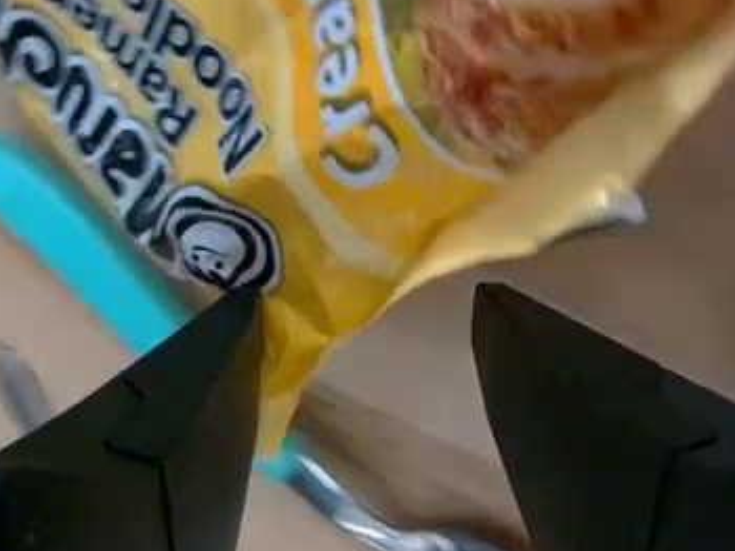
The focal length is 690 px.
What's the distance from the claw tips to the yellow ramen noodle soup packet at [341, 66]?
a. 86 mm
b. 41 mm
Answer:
b.
